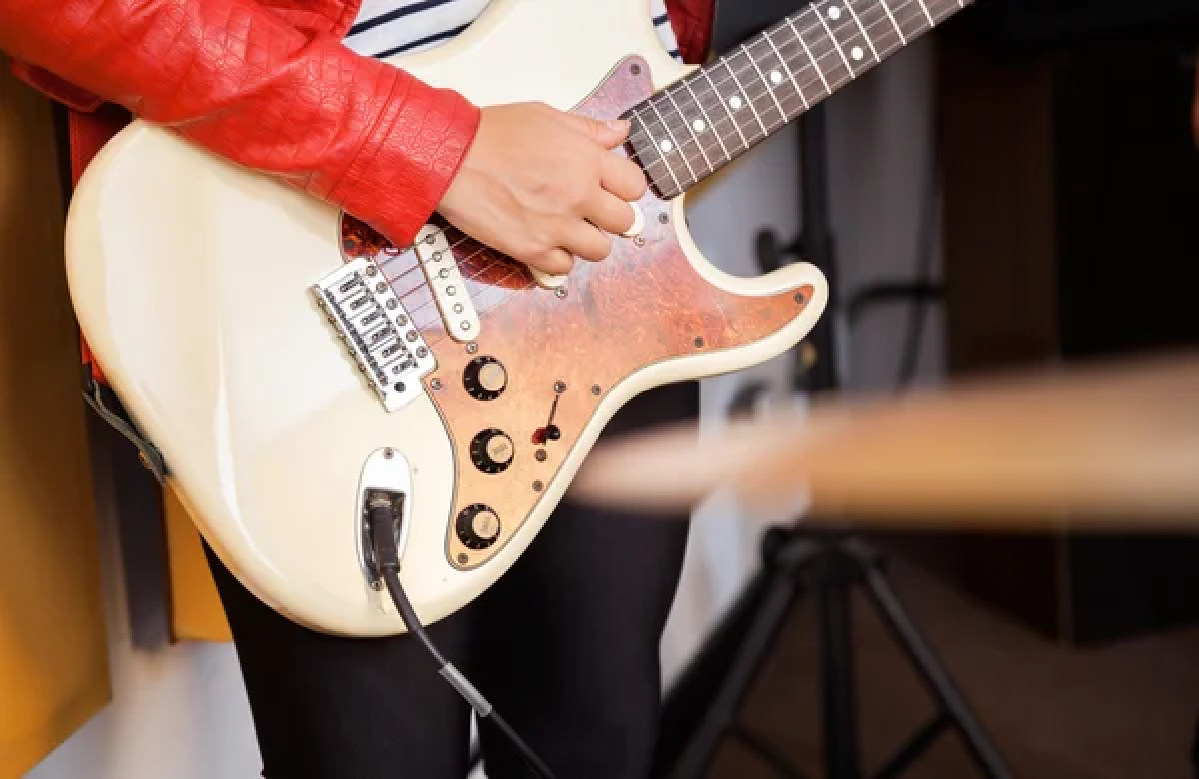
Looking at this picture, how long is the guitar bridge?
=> 3.0 inches
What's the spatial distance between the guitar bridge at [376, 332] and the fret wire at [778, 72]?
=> 11.2 inches
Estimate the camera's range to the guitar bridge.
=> 40.1 inches
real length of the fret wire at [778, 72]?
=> 1.9 inches
